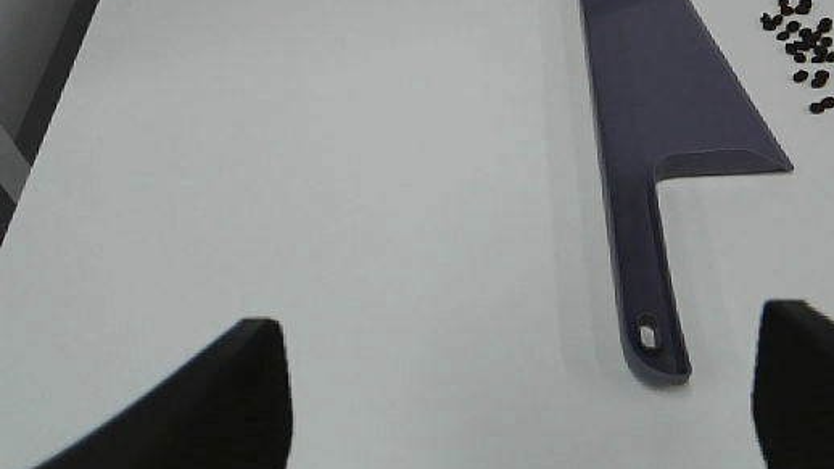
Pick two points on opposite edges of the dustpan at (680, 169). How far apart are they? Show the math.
Real size ≈ 10.7 cm
Edges: (602, 179), (786, 156)
Size in the image = sqrt((786 - 602)^2 + (179 - 156)^2) = 185 px
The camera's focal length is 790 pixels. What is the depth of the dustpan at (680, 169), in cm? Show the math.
Depth = focal length * real size / size in the image = 790 * 10.7 / 185 = 45.7 cm
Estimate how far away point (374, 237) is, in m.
0.43
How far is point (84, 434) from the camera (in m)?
0.37
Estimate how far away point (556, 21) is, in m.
0.55
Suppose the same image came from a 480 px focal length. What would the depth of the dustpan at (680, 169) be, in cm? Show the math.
Depth = focal length * real size / size in the image = 480 * 10.7 / 185 = 27.8 cm
